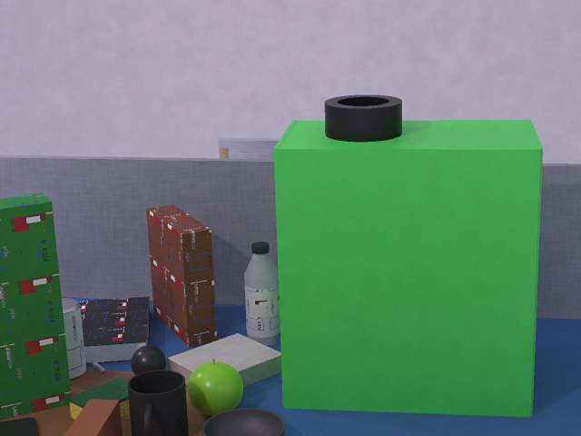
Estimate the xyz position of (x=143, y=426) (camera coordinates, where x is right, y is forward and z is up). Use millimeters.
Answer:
(-198, 1404, -282)

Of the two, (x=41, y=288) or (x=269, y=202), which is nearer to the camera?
(x=41, y=288)

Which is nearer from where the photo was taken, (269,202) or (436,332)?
(436,332)

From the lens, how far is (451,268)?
146.3 centimetres

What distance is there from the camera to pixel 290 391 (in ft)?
5.09

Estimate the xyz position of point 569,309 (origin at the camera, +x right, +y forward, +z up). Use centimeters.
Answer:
(51.4, 191.3, -16.8)

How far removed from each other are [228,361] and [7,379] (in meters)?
0.34

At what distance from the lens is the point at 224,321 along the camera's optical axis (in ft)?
6.24

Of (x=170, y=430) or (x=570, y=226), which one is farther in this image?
(x=570, y=226)

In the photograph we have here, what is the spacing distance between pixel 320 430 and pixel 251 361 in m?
0.20

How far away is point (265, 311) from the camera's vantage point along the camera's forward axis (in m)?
1.77

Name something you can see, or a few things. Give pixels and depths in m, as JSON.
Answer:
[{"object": "box", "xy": [233, 352], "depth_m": 1.688}]

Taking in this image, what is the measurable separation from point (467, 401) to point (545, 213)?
49.1cm

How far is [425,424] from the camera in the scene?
4.918ft

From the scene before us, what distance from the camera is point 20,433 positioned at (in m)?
1.49

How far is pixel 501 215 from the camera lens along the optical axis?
4.695 ft

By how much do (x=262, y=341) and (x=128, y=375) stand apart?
24.1 cm

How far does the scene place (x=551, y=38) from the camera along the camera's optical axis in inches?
178.24
